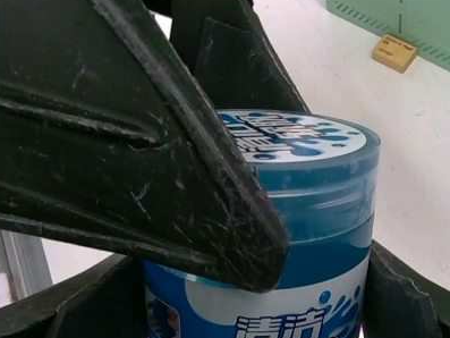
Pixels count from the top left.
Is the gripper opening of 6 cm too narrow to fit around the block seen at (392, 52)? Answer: No
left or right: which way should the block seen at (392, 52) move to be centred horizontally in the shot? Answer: Left
